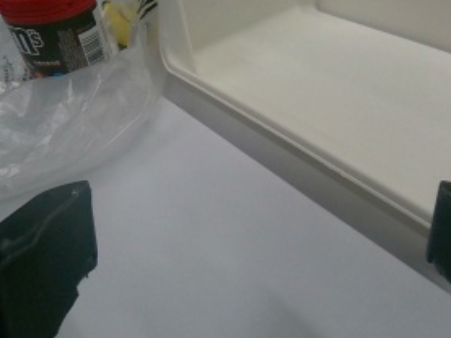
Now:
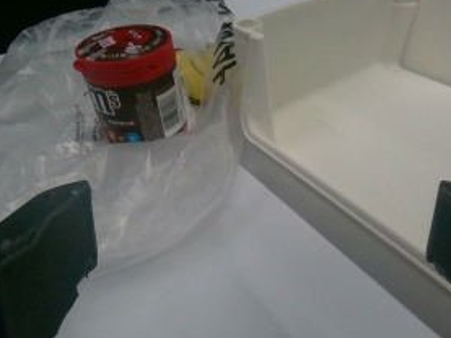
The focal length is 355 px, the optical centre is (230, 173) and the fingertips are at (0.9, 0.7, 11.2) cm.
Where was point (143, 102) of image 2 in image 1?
[66, 41]
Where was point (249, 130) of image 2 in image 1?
[169, 62]
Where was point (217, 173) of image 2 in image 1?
[136, 94]
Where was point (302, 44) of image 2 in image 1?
out of view
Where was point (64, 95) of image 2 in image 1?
out of view
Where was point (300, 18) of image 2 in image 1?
out of view
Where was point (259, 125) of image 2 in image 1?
[179, 58]
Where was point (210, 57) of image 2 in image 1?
[136, 5]
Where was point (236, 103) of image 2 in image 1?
[155, 38]
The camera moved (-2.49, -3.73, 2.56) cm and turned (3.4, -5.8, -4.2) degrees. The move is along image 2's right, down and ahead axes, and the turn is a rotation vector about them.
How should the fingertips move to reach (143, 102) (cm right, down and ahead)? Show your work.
Same point in image 1: (66, 41)
Lens distortion: small
Corrected for the turn = (66, 41) rotated by (-3.4, 5.8, 4.2) degrees = (119, 59)
Shift in y = 59 - 102 = -43 px
Pixels from centre = 59 - 173 = -114 px
Depth = (focal length * move down - pixels from centre * move ahead) / shift = (355 * (-3.73) - (-114) * 2.56) / (-43) = (-1324.15 - (-291.84)) / (-43) = -1032.31 / (-43) = 24.0 cm
Right of the camera = (x - centre x) * depth / focal length = (143 - 230) * 24.0 / 355 = -5.9 cm
Down from the camera = (y - centre y) * depth / focal length = (102 - 173) * 24.0 / 355 = -4.8 cm
From the fingertips = (right, down, depth) - fingertips = (-5.9, -4.8, 24.0) - (0.9, 0.7, 11.2) = (-6.8, -5.5, 12.8) cm
Would closing now pinch that exact spot? no
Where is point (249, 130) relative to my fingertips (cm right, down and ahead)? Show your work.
Same point in image 1: (169, 62)
Lens distortion: small
Corrected for the turn = (169, 62) rotated by (-3.4, 5.8, 4.2) degrees = (213, 83)
Shift in y = 83 - 130 = -47 px
Pixels from centre = 83 - 173 = -90 px
Depth = (focal length * move down - pixels from centre * move ahead) / shift = (355 * (-3.73) - (-90) * 2.56) / (-47) = (-1324.15 - (-230.4)) / (-47) = -1093.75 / (-47) = 23.3 cm
Right of the camera = (x - centre x) * depth / focal length = (249 - 230) * 23.3 / 355 = 1.2 cm
Down from the camera = (y - centre y) * depth / focal length = (130 - 173) * 23.3 / 355 = -2.8 cm
From the fingertips = (right, down, depth) - fingertips = (1.2, -2.8, 23.3) - (0.9, 0.7, 11.2) = (0.3, -3.5, 12.1) cm
Would closing now pinch that exact spot? no
